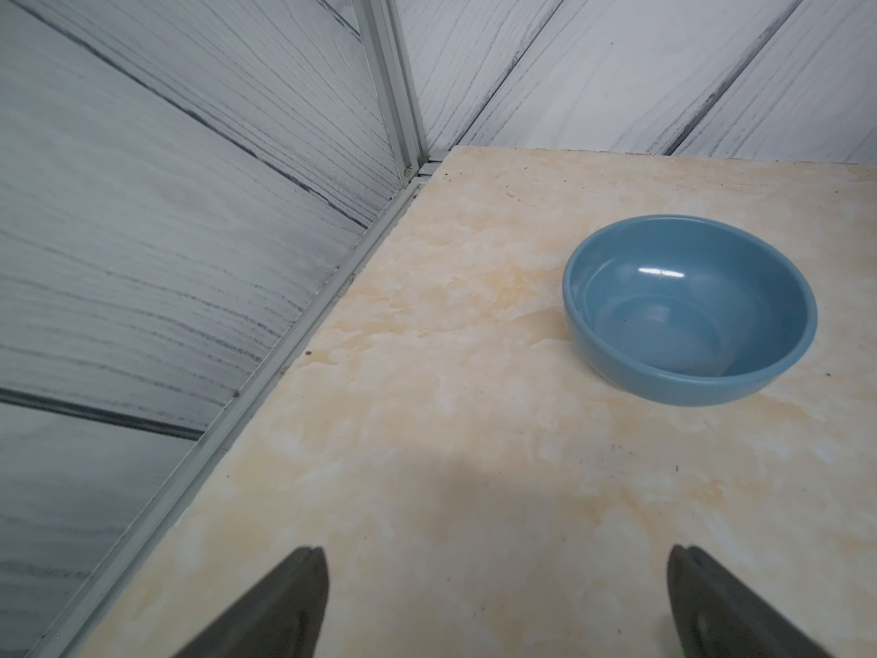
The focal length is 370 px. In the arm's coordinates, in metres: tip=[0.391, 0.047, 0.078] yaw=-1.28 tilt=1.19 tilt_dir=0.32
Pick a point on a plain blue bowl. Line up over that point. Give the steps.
Plain blue bowl: at (687, 307)
Where the gripper would land: (491, 592)
Gap right in the picture ≈ 0.119 m
Gap up in the picture ≈ 0.129 m
Picture right, in the arm's axes = (cos(yaw), sin(yaw)) = (cos(-1.28), sin(-1.28)) = (0.287, -0.958)
Picture up, in the arm's axes = (-sin(yaw), cos(yaw)) = (0.958, 0.287)
Move = gap right × picture right + gap up × picture up = 0.119 × (0.287, -0.958) + 0.129 × (0.958, 0.287) = (0.158, -0.077) m
New position = tip + move = (0.391, 0.047) + (0.158, -0.077) = (0.549, -0.030) m
Length of the move = √(0.158² + (-0.077)²) = 0.176 m
Lined up before the move (within 0.02 m)? 0.176 ≥ 0.02, so no
